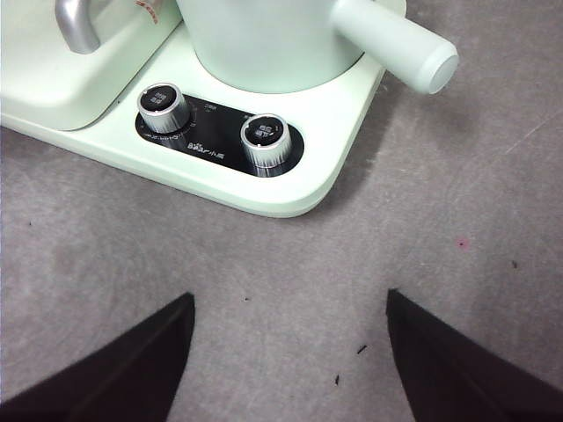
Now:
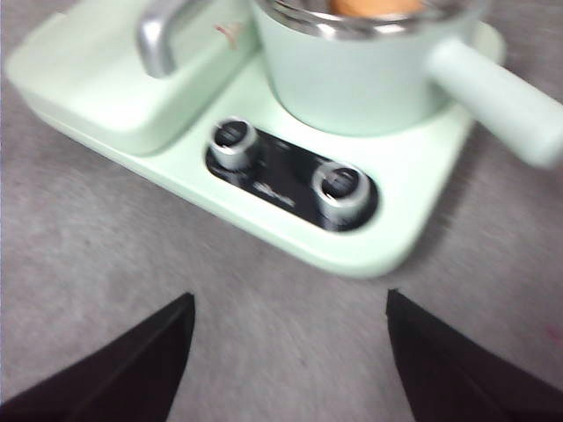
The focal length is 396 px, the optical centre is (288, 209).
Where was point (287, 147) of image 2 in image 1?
[215, 108]
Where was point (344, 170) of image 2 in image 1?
[266, 119]
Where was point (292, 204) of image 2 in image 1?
[223, 157]
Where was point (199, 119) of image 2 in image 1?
[127, 91]
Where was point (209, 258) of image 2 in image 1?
[153, 222]
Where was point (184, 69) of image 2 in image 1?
[108, 42]
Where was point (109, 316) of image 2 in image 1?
[59, 288]
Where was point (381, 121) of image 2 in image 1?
[297, 75]
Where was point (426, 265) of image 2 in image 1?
[353, 204]
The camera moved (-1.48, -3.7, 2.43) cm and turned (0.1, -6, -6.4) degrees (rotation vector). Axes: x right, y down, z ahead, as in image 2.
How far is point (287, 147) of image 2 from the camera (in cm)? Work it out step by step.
Same point in image 1: (215, 108)
Lens distortion: small
Without the rotation = (215, 108) rotated by (-0.1, 6, 6.4) degrees = (269, 105)
Shift in y = 105 - 147 = -42 px
Pixels from centre = 105 - 209 = -104 px
Depth = (focal length × move down - pixels from centre × move ahead) / shift = (396 × (-3.7) - (-104) × 2.43) / (-42) = (-1465.2 - (-252.72)) / (-42) = -1212.48 / (-42) = 28.9 cm
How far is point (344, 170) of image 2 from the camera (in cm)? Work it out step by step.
Same point in image 1: (266, 119)
Lens distortion: small
Without the rotation = (266, 119) rotated by (-0.1, 6, 6.4) degrees = (318, 120)
Shift in y = 120 - 170 = -50 px
Pixels from centre = 120 - 209 = -89 px
Depth = (focal length × move down - pixels from centre × move ahead) / shift = (396 × (-3.7) - (-89) × 2.43) / (-50) = (-1465.2 - (-216.27)) / (-50) = -1248.93 / (-50) = 25.0 cm
